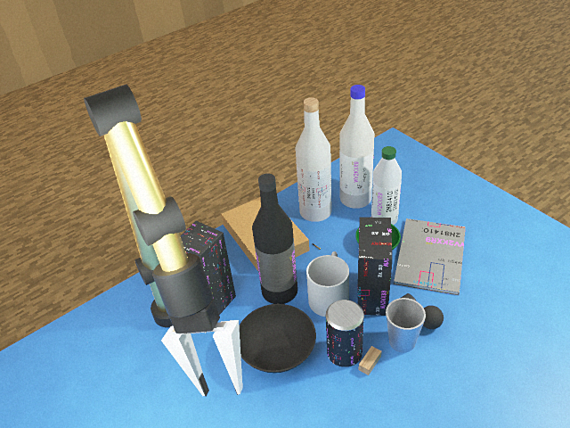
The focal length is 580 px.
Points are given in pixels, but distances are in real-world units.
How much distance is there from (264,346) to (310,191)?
0.366m

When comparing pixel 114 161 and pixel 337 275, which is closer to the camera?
pixel 114 161

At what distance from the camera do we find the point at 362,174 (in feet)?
4.296

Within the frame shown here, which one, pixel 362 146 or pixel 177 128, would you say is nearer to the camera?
pixel 362 146

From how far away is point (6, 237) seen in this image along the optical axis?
2.314 meters

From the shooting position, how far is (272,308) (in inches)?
44.58

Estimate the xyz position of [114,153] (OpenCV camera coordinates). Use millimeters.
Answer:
(-236, -83, 804)

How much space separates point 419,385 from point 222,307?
40.9cm

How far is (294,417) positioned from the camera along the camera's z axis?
1.005m

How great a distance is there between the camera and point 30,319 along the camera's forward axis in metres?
2.003

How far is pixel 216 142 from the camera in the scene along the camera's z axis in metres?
2.688

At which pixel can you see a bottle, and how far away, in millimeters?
(313, 167), 1244 millimeters

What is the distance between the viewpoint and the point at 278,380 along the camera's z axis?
1.060 m

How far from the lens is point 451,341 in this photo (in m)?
1.094

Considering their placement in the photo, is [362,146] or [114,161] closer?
[114,161]

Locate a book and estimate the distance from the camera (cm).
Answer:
(431, 257), 123.8 cm

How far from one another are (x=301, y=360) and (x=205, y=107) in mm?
2063

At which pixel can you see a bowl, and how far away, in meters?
(276,338), 1.122 meters

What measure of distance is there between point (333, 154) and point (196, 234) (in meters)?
1.557

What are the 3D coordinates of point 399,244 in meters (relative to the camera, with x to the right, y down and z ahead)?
(0.252, 0.068, 1.284)
